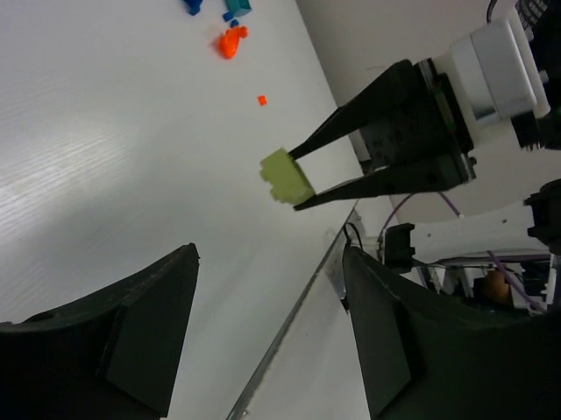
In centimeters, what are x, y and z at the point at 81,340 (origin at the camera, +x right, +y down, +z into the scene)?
(-3.9, 2.5, 6.6)

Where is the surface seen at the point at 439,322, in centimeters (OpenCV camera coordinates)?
(2.9, 2.1, 6.4)

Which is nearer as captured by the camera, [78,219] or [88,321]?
[88,321]

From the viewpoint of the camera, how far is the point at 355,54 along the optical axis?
79.8 cm

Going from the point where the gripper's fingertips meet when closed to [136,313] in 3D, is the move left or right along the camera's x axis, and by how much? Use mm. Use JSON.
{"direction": "left", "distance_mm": 32}

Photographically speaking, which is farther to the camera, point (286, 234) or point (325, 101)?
point (325, 101)

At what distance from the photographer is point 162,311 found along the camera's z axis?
0.11 meters

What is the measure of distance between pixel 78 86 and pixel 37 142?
7.5 cm

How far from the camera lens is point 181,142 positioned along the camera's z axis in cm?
43.9

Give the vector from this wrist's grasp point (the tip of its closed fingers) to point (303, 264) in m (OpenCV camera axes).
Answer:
(0.042, 0.079, 0.465)

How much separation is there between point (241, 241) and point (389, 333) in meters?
0.42

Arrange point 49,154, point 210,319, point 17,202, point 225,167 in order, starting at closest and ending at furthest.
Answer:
point 17,202, point 49,154, point 210,319, point 225,167

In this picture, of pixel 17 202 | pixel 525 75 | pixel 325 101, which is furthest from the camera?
pixel 325 101

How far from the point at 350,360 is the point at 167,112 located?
56.8 cm

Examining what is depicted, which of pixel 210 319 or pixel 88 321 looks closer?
pixel 88 321

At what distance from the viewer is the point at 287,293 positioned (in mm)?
567

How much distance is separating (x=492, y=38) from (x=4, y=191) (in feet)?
1.18

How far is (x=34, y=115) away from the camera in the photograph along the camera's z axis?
31.2 centimetres

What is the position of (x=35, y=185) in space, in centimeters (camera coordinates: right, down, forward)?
(-22.3, -2.2, 30.5)

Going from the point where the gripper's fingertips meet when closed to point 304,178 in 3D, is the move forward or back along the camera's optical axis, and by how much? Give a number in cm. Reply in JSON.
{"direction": "forward", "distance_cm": 9.3}

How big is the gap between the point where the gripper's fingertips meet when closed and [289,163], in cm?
9.9

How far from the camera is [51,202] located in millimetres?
314

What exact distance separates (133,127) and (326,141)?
249 millimetres

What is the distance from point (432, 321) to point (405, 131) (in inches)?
7.74

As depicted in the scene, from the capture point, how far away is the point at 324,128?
0.817 feet

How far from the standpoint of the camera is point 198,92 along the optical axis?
47.4 cm

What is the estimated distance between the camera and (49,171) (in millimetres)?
316
